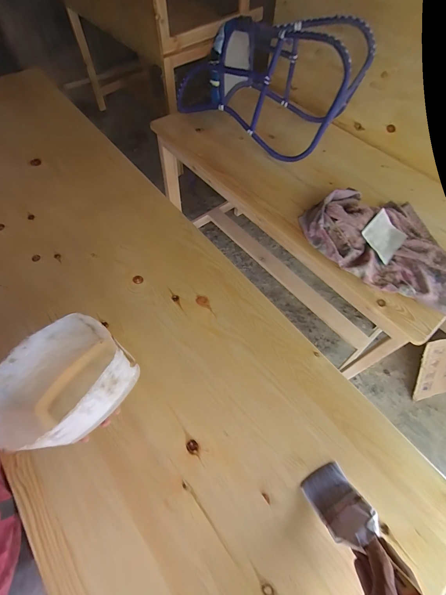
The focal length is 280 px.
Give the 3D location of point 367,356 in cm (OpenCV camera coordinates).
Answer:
(44.6, 18.2, 86.4)

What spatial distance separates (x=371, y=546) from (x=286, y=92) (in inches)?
54.97

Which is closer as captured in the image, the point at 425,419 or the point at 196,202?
the point at 425,419

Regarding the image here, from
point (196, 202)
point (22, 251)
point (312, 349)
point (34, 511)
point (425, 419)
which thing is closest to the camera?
point (34, 511)

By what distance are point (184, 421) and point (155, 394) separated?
82 millimetres

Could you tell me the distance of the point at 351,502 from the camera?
449 mm

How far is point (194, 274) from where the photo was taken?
0.705 metres

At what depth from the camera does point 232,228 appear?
1.798 metres

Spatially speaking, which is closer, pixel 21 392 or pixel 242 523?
pixel 21 392

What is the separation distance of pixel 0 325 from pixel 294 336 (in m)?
0.678

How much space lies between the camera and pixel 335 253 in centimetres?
77.1

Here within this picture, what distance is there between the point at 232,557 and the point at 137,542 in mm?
151

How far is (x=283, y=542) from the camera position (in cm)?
44.3

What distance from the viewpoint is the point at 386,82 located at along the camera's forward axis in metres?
0.997

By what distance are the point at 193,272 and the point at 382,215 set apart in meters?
0.562

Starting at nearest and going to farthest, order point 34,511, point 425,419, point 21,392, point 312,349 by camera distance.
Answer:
point 21,392 < point 34,511 < point 312,349 < point 425,419

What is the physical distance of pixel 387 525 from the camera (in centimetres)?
46.0

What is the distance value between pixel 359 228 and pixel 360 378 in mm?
930

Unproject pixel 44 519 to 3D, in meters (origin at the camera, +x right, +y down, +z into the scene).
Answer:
(-0.286, 0.354, 0.449)

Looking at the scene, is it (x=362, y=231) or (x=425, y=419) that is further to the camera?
(x=425, y=419)

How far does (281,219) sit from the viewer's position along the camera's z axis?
87.7 cm

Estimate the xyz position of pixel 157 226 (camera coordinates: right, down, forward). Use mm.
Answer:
(-180, -195, 778)

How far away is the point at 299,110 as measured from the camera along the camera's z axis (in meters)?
1.170
